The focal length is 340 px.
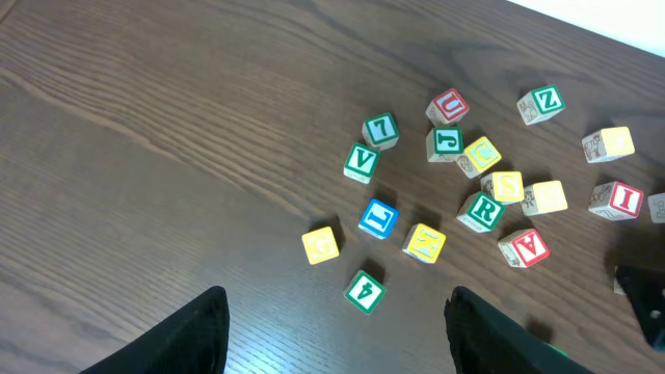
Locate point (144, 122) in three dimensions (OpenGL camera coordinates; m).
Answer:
(-0.220, 0.076, -0.389)

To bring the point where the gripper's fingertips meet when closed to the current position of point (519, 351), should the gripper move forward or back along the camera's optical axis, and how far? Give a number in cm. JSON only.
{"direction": "back", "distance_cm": 3.4}

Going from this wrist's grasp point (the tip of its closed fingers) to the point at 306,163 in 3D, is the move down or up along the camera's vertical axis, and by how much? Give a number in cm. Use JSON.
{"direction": "up", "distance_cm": 6.0}

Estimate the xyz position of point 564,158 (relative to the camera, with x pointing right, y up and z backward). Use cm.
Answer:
(26.0, 3.3, -37.9)

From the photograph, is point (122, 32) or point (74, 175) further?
point (122, 32)

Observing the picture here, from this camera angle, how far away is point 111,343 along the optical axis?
341mm

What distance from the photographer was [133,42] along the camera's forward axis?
41.0 cm

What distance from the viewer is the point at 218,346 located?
8.9 centimetres

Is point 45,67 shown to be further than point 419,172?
Yes

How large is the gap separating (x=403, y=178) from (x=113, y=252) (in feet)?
1.062

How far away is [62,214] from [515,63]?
21.56 inches

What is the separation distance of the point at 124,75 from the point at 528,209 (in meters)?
0.486

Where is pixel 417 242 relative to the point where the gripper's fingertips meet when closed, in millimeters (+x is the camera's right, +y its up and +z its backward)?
(81, -20, -235)

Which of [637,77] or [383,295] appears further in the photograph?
[637,77]

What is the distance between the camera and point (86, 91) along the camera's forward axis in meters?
0.397

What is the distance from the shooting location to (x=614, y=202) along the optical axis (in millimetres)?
338

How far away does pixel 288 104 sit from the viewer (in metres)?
0.392

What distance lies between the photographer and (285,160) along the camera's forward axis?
379 mm

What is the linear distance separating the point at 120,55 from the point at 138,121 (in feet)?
0.300

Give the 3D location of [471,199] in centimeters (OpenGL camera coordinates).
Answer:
(14.2, -1.3, -35.1)

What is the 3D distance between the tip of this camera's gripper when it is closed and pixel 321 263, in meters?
0.265

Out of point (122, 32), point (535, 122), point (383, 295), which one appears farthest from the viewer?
point (122, 32)

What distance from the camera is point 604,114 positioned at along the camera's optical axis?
389 mm

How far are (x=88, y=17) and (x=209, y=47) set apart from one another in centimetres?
16.1

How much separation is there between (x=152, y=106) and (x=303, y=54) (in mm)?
189

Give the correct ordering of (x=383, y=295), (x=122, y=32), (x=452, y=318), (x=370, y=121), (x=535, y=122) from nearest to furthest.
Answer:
(x=452, y=318), (x=383, y=295), (x=370, y=121), (x=535, y=122), (x=122, y=32)

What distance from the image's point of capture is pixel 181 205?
1.211 ft
